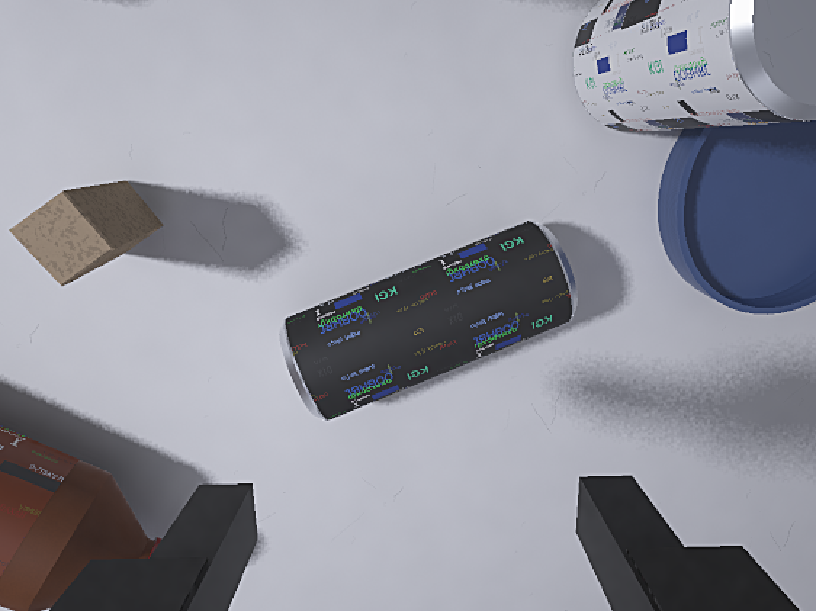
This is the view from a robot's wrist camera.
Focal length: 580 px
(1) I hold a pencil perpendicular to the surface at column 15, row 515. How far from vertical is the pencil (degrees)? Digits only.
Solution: 41
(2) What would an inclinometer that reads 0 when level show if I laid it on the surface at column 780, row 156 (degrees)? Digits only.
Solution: 0
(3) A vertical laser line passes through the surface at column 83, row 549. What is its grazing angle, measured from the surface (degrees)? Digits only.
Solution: 42
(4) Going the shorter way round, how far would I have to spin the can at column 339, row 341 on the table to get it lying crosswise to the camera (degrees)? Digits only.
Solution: 21
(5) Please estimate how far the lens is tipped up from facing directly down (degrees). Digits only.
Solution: 17
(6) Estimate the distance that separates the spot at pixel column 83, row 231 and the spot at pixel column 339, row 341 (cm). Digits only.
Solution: 10.5
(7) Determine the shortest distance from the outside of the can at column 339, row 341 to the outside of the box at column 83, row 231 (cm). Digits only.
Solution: 6.8
